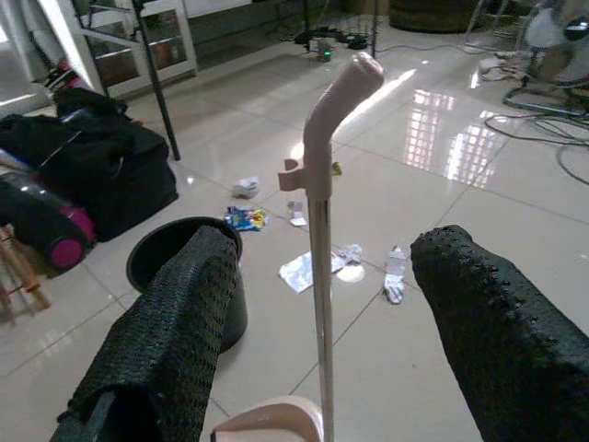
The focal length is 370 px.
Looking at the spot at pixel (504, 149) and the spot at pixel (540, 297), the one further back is the spot at pixel (504, 149).
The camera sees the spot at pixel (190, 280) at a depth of seven centimetres.
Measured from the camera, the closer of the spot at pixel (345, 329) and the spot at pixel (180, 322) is the spot at pixel (180, 322).
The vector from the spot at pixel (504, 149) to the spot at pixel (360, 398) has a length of one hundred fourteen centimetres.
